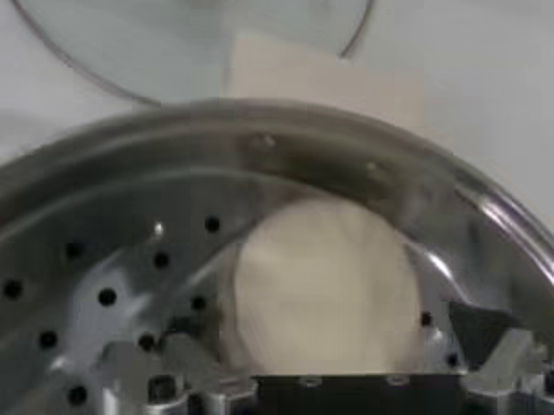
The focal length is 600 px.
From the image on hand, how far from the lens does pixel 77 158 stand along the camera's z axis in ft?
0.686

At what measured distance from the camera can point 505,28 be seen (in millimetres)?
503

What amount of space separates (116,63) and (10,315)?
8.81 inches

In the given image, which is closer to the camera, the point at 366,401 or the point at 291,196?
the point at 366,401

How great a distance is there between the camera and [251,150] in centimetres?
24.2

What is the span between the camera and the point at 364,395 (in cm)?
15.4

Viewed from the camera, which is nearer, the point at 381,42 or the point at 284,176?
the point at 284,176

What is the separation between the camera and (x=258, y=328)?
240 mm

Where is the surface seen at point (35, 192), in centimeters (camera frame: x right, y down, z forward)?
(-8.3, -0.5, 21.2)

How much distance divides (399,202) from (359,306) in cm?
4.9

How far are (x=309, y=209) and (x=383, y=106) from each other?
0.053 metres

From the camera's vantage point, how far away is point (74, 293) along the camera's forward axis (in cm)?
23.4

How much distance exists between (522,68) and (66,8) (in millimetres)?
364

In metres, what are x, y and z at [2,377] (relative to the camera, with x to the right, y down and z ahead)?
(-0.097, 0.060, 0.222)

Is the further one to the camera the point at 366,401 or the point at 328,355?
the point at 328,355

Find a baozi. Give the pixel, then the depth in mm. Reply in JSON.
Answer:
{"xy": [320, 284], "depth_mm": 226}

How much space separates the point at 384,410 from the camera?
0.148m

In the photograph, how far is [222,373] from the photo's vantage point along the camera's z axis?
167mm
